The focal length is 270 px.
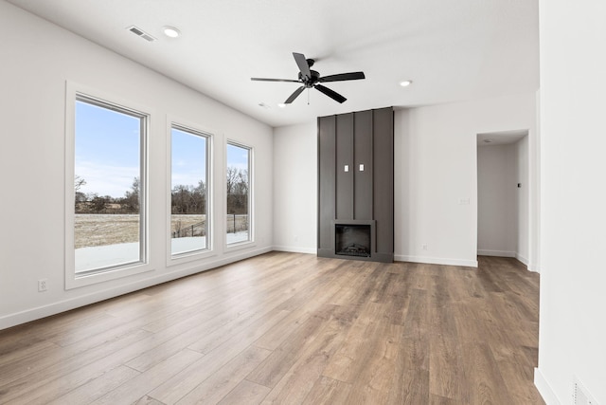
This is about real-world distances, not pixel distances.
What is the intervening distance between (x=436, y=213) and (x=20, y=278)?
5971 mm

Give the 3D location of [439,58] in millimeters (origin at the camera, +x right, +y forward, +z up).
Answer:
(1782, 3562, 1874)

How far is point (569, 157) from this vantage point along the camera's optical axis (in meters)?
1.34

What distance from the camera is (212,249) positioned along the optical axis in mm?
4918

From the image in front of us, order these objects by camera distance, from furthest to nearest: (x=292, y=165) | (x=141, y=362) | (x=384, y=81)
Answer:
1. (x=292, y=165)
2. (x=384, y=81)
3. (x=141, y=362)

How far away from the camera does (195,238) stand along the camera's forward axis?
4.73m

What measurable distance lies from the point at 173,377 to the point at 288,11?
322 centimetres

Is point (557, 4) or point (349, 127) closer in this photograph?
point (557, 4)

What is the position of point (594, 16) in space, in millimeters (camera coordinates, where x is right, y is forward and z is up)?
(1192, 1120, 760)

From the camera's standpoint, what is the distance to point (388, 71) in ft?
12.9

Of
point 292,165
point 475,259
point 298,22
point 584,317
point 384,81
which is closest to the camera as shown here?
point 584,317

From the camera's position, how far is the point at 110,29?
2975mm

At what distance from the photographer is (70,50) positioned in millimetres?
3018

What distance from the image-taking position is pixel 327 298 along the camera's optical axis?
11.0ft

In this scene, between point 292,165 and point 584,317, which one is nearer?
point 584,317

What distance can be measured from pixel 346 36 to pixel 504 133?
3799 mm

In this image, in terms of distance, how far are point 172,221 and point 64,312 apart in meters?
1.69

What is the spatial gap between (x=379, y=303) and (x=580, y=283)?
2.15m

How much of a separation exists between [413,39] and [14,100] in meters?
4.14

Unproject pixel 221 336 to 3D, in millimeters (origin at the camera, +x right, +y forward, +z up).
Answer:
(-708, 2365, -1154)

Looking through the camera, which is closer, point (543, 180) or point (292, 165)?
point (543, 180)

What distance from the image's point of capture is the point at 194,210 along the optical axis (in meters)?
4.72

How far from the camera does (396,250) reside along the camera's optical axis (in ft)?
18.3
